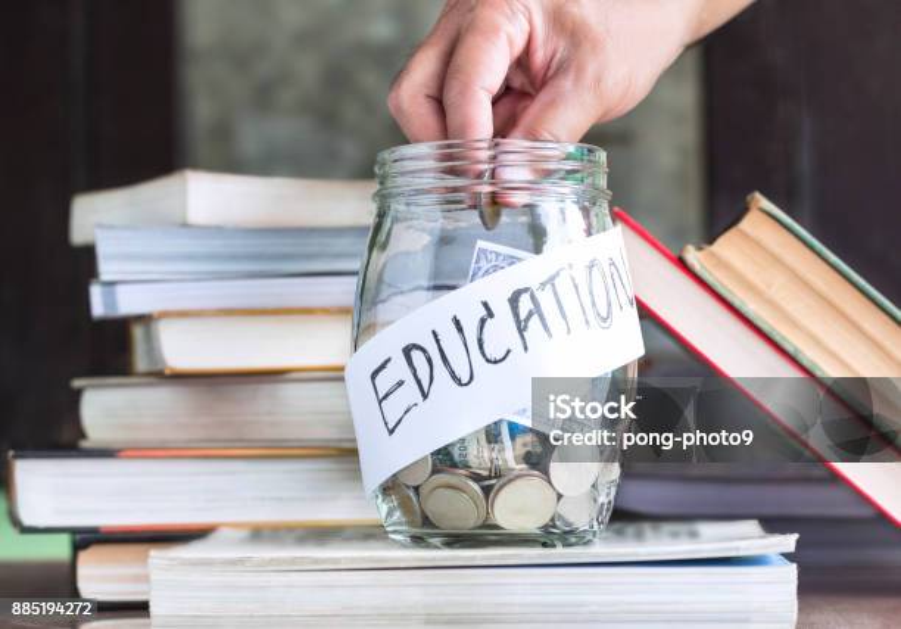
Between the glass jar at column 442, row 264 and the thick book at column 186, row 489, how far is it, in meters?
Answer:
0.162
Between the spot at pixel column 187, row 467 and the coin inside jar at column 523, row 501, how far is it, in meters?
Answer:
0.173
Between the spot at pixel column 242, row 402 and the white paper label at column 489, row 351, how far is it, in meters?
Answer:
0.193
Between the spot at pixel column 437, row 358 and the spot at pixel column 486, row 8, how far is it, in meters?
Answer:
0.175
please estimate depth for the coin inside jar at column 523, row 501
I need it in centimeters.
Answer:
66.2
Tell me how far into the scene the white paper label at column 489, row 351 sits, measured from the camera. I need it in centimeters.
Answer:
65.8
